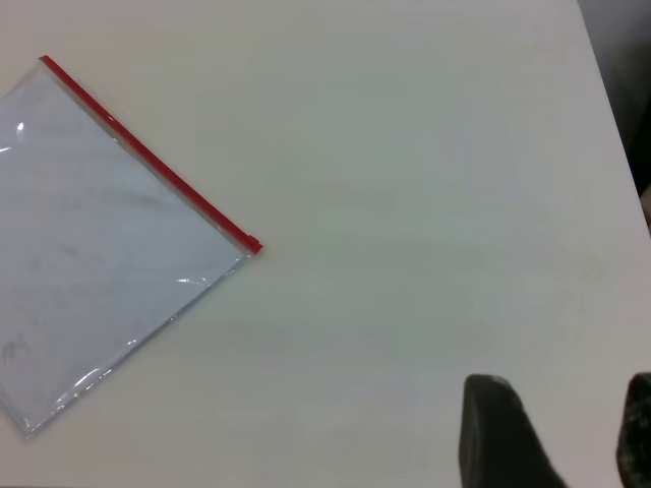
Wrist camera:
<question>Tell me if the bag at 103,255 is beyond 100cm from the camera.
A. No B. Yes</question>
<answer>A</answer>
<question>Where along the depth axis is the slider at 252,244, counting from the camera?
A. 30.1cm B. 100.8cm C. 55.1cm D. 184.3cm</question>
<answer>C</answer>
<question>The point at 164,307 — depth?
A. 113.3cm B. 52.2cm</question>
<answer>B</answer>
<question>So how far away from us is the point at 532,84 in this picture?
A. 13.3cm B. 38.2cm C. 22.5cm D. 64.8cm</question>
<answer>D</answer>
